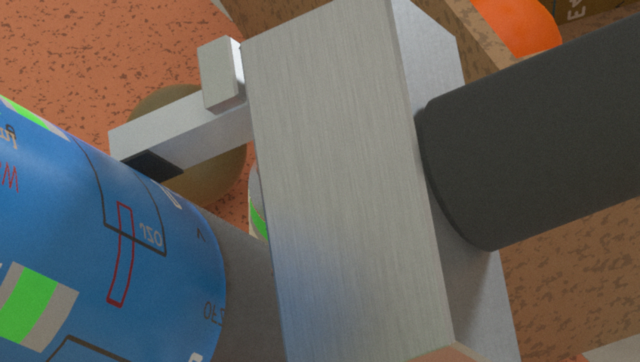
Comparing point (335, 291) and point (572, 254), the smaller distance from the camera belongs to point (335, 291).
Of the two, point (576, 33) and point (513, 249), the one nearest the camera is point (513, 249).
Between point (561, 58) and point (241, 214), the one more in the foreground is point (561, 58).
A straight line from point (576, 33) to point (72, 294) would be 52.4 cm long.
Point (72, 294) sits 59.0 cm from the camera.
